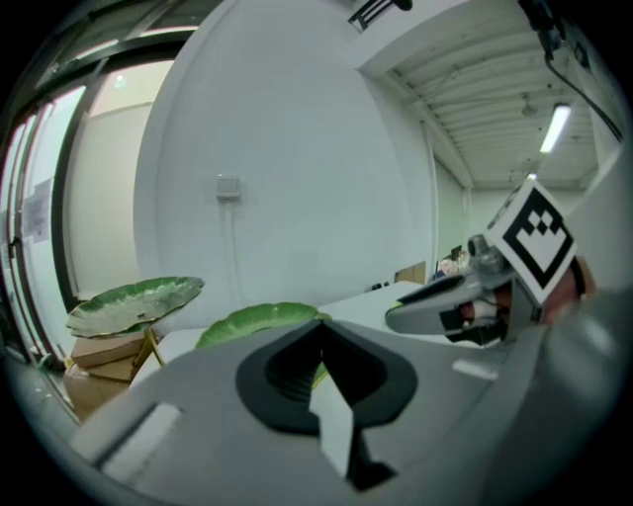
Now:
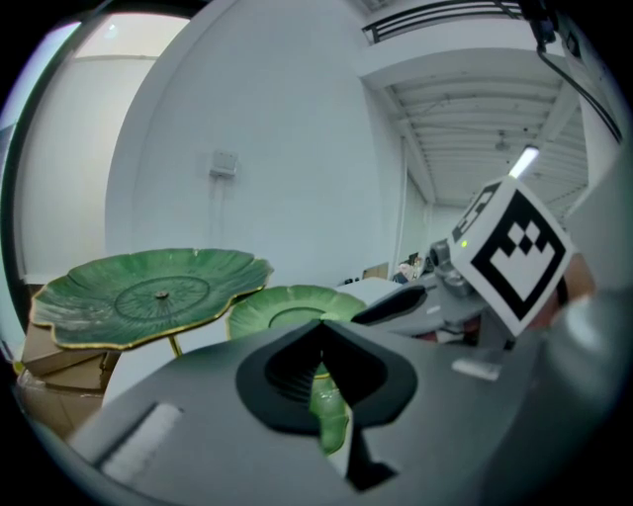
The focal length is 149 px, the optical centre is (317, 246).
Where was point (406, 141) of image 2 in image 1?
[427, 125]
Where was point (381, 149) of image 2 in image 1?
[398, 139]
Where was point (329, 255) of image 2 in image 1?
[351, 261]
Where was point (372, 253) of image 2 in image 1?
[404, 253]
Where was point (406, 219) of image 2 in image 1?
[443, 210]
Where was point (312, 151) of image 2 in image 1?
[317, 157]
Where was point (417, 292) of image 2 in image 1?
moved
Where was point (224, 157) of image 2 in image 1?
[227, 182]
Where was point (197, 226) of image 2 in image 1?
[213, 247]
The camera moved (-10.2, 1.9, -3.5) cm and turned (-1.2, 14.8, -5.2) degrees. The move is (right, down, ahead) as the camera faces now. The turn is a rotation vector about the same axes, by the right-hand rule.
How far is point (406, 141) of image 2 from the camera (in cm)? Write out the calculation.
Match in image 1: (427, 125)
Lens distortion: too large to triangulate
Depth ≈ 167.5 cm
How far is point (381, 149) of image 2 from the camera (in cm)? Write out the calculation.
Match in image 1: (398, 139)
Lens distortion: too large to triangulate
Depth ≈ 118.8 cm
